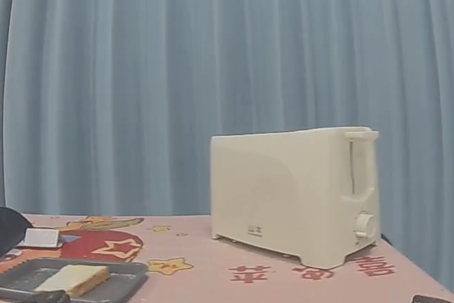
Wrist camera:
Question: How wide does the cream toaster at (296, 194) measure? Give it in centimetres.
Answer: About 15.0 centimetres across.

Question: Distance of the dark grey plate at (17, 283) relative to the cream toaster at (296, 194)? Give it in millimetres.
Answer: Somewhere around 327 millimetres.

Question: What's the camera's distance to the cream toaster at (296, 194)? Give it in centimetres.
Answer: I'd say 41.7 centimetres.

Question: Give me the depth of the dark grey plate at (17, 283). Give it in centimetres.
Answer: About 33.3 centimetres.

